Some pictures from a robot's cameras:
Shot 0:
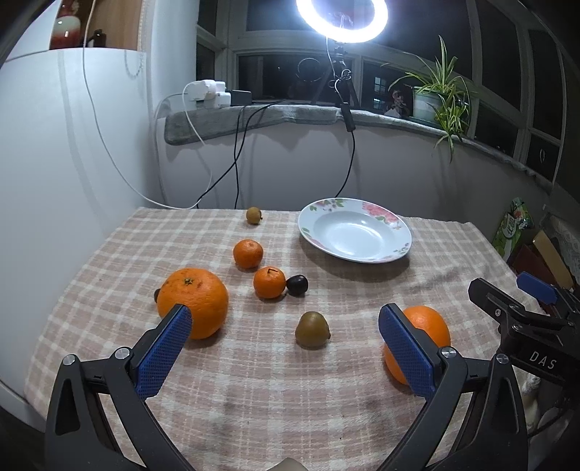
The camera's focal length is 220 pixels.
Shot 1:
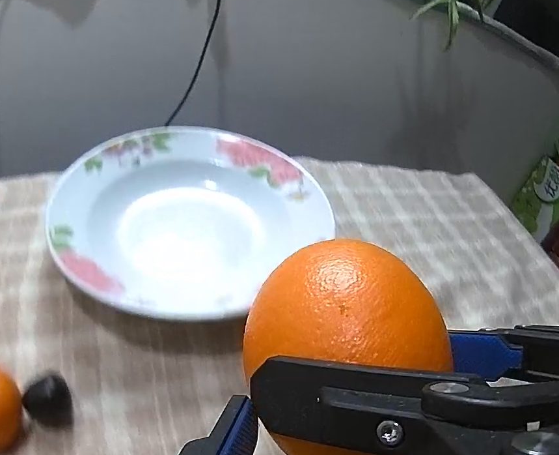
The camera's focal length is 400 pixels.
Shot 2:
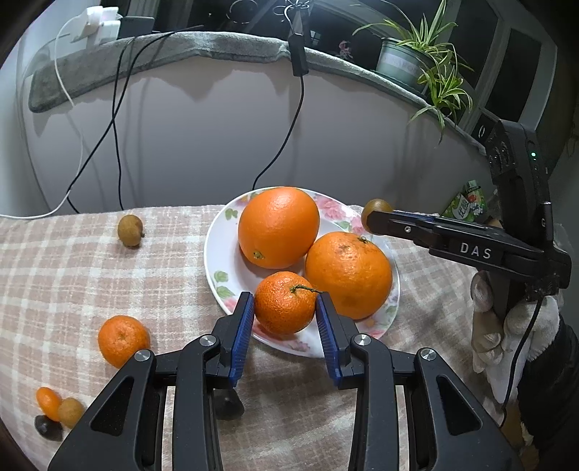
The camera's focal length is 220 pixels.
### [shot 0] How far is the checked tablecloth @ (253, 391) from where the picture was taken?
0.16 m.

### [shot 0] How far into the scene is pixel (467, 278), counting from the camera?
0.27 m.

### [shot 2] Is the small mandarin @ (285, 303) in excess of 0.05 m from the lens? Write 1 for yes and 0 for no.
1

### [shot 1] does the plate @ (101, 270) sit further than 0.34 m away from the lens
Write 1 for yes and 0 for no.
0

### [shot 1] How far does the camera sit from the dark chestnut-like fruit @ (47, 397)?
0.14 m.

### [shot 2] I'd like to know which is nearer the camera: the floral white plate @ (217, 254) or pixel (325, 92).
The floral white plate @ (217, 254).

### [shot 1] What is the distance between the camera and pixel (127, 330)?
0.20 m.

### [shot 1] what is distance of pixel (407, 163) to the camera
0.62 m.

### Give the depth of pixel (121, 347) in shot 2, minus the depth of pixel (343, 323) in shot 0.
-0.13 m.

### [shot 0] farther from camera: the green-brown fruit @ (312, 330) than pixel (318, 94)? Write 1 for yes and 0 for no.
0

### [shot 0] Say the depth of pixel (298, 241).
0.35 m.

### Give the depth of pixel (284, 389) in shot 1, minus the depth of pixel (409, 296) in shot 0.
-0.17 m.

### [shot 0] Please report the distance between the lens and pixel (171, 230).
0.36 m.

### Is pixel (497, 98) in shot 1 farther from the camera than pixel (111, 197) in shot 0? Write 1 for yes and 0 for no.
1

